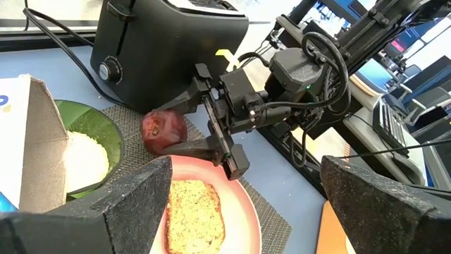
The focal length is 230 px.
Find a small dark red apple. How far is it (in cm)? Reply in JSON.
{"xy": [163, 126], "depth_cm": 29.8}
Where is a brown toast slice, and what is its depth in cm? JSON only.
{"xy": [194, 222], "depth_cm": 29.8}
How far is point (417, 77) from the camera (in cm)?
419.9
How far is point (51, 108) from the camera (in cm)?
14.3
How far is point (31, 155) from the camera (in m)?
0.140
